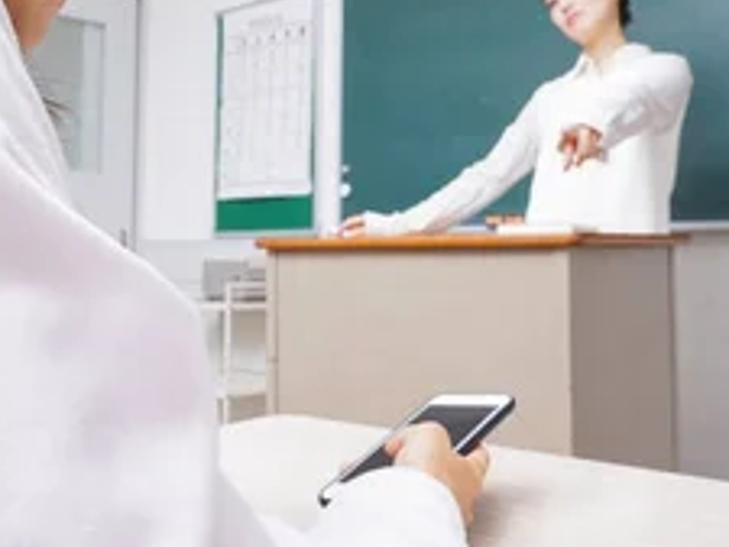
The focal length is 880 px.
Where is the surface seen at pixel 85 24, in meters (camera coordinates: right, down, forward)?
(-1.14, -1.05, 3.73)

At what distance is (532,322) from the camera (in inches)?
61.3

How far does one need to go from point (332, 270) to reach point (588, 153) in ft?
1.93

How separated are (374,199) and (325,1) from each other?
2.45ft

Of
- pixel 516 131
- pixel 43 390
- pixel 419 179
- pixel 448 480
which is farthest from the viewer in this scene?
pixel 419 179

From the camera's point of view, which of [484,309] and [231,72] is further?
[231,72]

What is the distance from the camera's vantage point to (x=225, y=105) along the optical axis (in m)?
3.46

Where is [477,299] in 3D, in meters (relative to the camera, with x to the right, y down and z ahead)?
(0.22, 0.04, 1.64)

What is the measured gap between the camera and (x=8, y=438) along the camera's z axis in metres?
0.26

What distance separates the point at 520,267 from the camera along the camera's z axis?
1.57 m

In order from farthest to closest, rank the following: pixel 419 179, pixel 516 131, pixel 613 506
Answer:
1. pixel 419 179
2. pixel 516 131
3. pixel 613 506

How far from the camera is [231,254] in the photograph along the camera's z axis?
11.6ft

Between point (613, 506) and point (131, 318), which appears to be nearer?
point (131, 318)

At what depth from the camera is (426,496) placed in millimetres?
452

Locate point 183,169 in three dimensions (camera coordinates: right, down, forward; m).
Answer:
(-0.73, -0.44, 3.71)

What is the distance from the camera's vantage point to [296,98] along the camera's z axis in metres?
3.18

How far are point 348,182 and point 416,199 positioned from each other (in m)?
0.32

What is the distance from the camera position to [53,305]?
27 cm

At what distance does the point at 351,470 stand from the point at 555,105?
1.53m

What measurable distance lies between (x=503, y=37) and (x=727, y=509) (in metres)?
1.95

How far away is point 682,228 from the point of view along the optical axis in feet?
7.03

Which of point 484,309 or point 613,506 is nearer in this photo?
point 613,506

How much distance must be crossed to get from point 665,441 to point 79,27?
296cm
